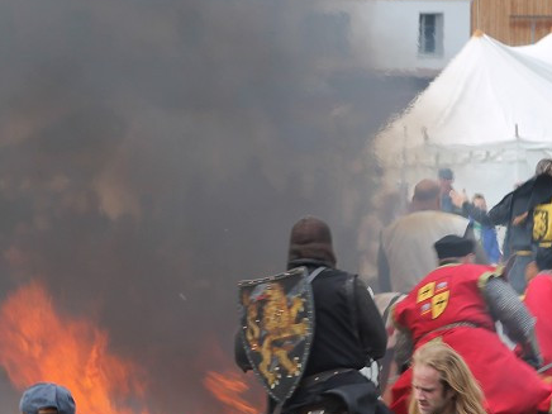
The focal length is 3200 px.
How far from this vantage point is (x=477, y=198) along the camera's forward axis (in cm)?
3305

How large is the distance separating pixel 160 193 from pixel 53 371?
2.77 meters

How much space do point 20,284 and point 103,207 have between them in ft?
3.47

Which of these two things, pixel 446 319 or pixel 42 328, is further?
pixel 42 328

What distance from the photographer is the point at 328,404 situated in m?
12.6

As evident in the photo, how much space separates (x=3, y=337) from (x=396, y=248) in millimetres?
2691

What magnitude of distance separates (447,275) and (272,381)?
0.97 meters

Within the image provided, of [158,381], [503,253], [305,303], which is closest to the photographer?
[305,303]

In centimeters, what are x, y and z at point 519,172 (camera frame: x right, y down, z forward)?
(277, -39, 3636)

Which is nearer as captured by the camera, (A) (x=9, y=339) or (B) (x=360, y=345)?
(B) (x=360, y=345)

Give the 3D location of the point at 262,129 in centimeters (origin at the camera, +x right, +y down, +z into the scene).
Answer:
(-10, -56, 2323)

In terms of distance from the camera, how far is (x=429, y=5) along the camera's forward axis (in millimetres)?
65298

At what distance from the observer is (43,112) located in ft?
72.4

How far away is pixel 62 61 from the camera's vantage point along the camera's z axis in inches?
880

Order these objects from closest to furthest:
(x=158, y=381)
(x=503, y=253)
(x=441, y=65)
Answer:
(x=158, y=381) < (x=503, y=253) < (x=441, y=65)

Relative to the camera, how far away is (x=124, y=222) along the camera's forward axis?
2176 centimetres

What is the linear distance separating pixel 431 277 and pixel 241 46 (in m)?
10.1

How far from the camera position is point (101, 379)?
1939cm

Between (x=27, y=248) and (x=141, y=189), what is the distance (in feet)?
3.49

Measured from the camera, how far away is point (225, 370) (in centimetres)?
1997

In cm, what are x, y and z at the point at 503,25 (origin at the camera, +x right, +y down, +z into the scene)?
(481, -383, 6765)

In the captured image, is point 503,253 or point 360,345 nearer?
point 360,345

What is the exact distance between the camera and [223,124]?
2294cm
